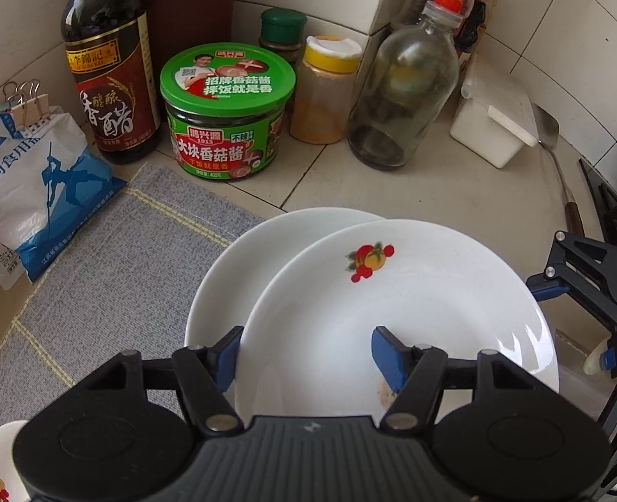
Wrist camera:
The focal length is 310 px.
Operator: Quick one: the spot at pixel <386, 131> nearer the lens than the spot at pixel <137, 105>?
Robot: No.
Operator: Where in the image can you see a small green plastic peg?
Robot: No small green plastic peg visible.
Operator: what is distance of the spot at pixel <80, 310> to the camera
Robot: 0.17 metres.
Operator: Point to a fruit-print plate, then give the depth in meters.
Robot: <397, 313>, 0.16 metres
